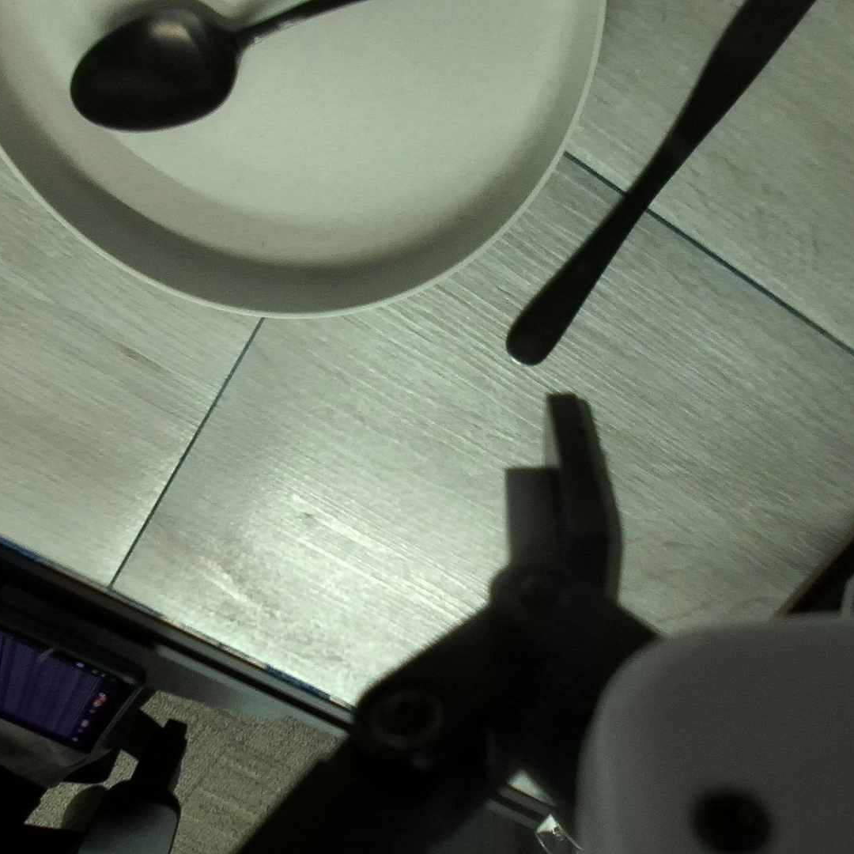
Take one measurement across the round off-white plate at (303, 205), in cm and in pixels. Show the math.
Actual size ≈ 22.2 cm
Opposite edges: (7, 158), (557, 158)
Apparent size = 557 − 7 = 550 px
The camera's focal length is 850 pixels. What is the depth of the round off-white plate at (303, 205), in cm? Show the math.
Depth = focal length × actual size ÷ apparent size = 850 × 22.2 ÷ 550 = 34.3 cm
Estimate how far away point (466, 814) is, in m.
0.105
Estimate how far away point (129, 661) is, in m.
0.454
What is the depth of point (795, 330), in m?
0.400
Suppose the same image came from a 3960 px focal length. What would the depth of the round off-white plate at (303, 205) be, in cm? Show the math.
Depth = focal length × actual size ÷ apparent size = 3960 × 22.2 ÷ 550 = 159.8 cm
